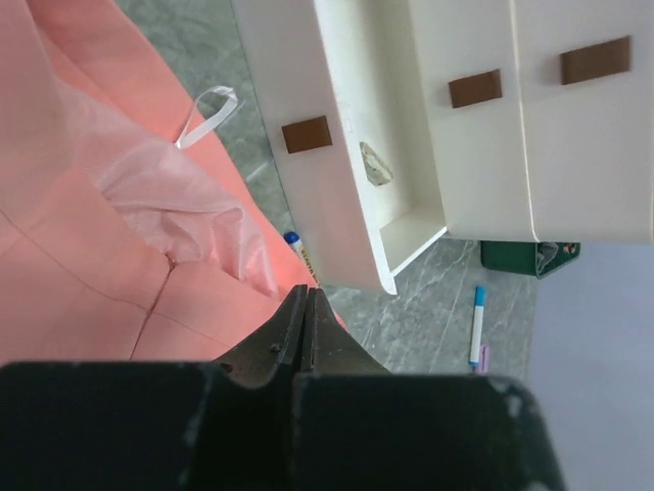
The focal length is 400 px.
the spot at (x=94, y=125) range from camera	8 inches
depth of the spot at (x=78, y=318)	8 inches
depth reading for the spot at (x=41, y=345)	7 inches
